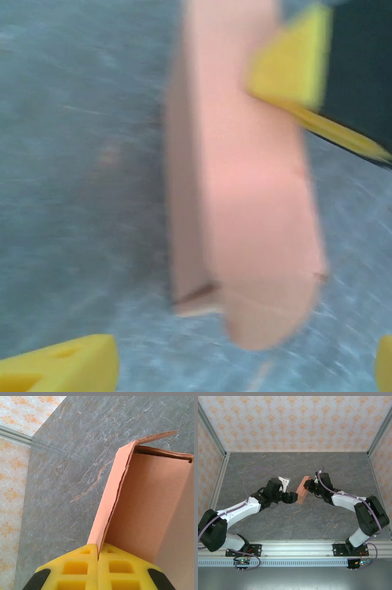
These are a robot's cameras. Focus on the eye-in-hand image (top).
tool tip to the paper box at column 245, row 183, distance please
Give it in centimeters. Roughly is fine. Answer in a sentence. The paper box at column 245, row 183 is 6 cm away.
